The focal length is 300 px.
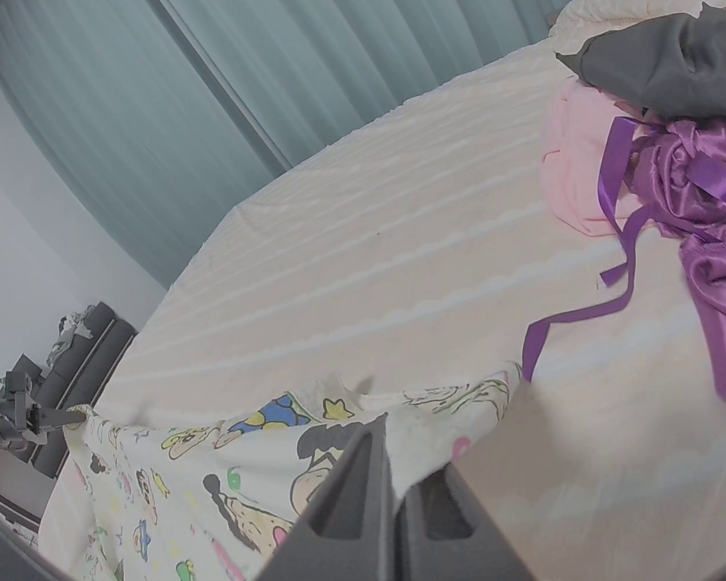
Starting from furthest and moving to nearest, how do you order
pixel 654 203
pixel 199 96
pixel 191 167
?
pixel 191 167 > pixel 199 96 > pixel 654 203

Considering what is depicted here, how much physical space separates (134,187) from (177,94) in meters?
0.750

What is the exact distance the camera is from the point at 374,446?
0.247 ft

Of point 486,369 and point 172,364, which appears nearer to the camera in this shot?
point 486,369

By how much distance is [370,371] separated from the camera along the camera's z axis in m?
0.233

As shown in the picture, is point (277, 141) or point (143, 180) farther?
point (143, 180)

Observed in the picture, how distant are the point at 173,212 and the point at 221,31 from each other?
1.112 metres

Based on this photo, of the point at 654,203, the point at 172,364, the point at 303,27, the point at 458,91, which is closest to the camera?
the point at 654,203

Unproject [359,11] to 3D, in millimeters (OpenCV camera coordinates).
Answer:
(-33, -1085, 895)

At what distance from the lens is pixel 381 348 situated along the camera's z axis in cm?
24.2

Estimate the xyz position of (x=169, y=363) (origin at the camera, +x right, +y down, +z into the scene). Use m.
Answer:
(-0.353, 0.137, 0.495)

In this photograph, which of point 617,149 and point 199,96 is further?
point 199,96

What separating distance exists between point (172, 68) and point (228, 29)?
364 millimetres

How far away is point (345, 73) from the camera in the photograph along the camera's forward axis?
107.4 cm

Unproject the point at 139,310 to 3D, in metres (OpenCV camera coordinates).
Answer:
(-1.741, 0.177, 2.057)

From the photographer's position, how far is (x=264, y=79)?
112.5 centimetres

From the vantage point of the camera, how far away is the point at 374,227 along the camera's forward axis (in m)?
0.391

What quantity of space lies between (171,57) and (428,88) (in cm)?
124.0

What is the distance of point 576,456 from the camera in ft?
0.380

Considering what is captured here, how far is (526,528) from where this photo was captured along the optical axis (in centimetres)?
10.8

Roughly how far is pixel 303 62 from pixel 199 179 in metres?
0.873

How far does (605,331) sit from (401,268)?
0.628 feet

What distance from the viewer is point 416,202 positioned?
0.374 meters
